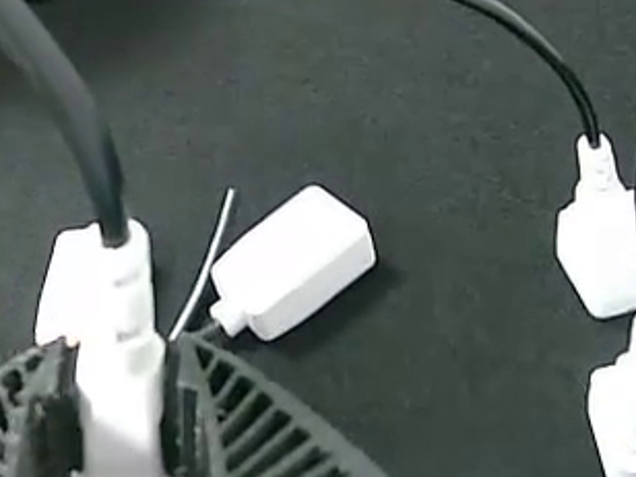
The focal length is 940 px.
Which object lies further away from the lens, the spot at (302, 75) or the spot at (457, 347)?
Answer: spot at (302, 75)
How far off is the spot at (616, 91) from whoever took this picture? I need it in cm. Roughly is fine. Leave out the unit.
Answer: 34
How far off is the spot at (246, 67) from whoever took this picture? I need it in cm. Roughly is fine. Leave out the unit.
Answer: 39
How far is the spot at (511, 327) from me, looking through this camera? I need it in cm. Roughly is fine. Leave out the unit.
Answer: 29
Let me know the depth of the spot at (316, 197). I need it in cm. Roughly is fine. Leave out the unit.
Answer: 31
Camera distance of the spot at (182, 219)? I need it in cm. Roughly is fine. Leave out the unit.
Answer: 34
